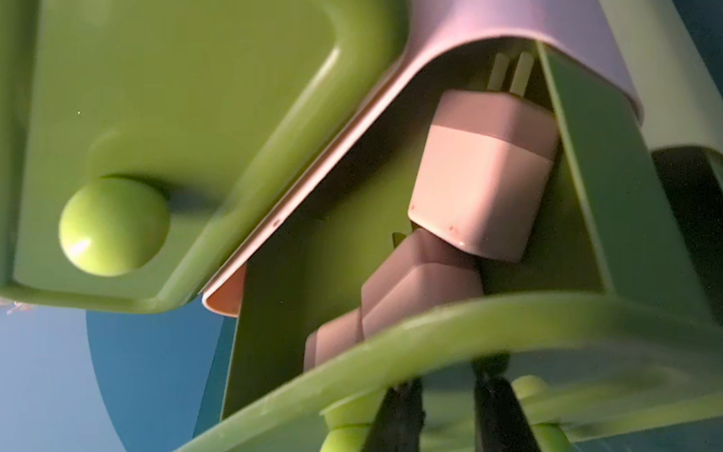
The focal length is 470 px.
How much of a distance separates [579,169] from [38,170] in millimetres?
125

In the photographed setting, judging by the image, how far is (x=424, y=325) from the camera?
7.7cm

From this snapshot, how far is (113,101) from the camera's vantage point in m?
0.103

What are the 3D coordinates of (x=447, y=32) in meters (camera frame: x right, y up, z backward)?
(0.017, 0.036, -0.087)

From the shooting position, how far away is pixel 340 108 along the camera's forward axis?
10.2cm

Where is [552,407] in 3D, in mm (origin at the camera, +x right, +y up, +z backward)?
(53, -46, -129)

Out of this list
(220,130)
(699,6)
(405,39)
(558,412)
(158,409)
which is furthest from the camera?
(158,409)

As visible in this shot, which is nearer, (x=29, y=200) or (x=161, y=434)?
(x=29, y=200)

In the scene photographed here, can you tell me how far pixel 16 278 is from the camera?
17.9cm

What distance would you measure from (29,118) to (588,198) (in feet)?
0.382

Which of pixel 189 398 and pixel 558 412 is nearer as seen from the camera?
pixel 558 412

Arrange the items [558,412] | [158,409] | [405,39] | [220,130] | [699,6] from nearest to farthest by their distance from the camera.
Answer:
[405,39] → [220,130] → [558,412] → [699,6] → [158,409]

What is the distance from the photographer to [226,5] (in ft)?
0.267

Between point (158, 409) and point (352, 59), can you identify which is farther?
point (158, 409)

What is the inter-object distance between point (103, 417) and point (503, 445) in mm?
847

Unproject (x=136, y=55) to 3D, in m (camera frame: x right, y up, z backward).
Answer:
(-0.042, 0.031, -0.092)

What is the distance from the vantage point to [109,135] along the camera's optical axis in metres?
0.113

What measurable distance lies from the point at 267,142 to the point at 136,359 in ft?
2.538

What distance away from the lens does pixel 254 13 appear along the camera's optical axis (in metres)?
0.082

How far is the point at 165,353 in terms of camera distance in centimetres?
80.8

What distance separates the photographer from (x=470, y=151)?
12.1 cm

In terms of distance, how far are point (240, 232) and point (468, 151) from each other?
0.074 m

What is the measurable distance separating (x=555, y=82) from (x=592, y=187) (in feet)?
0.072
